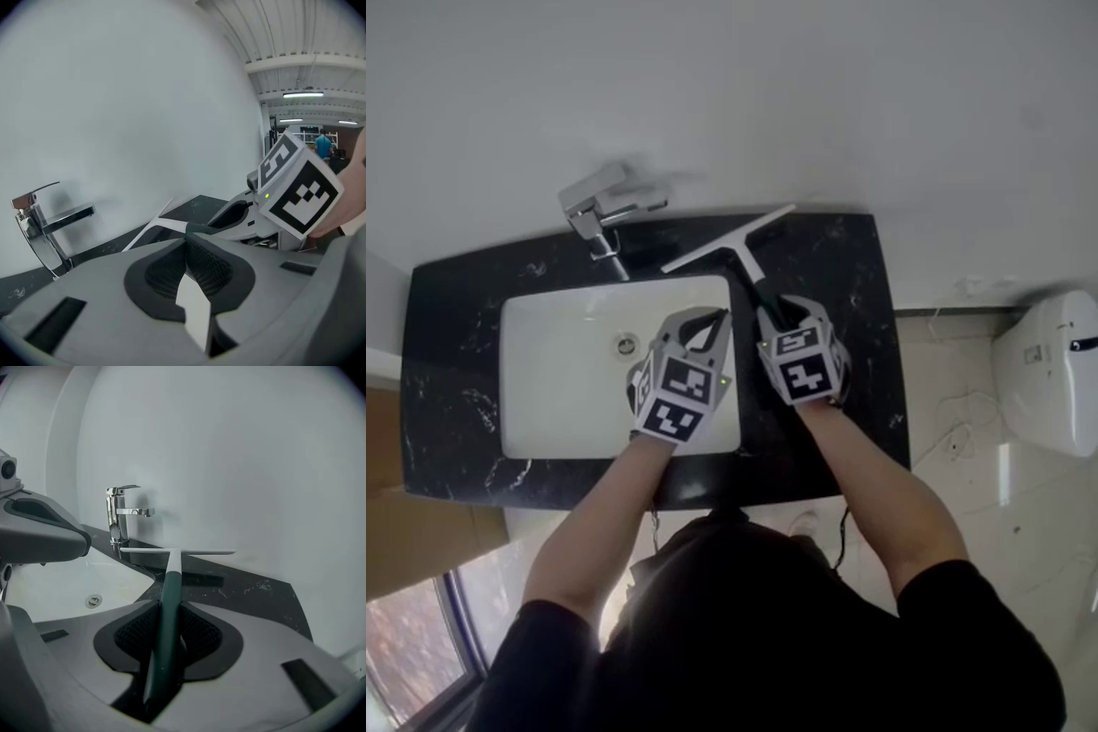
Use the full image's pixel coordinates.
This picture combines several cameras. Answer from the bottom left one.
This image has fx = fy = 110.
The squeegee located at (171, 577) has a depth from the camera of 121mm.
The distance between the lens and the spot at pixel (266, 563) is 228mm.
The depth of the spot at pixel (241, 552) is 246mm.
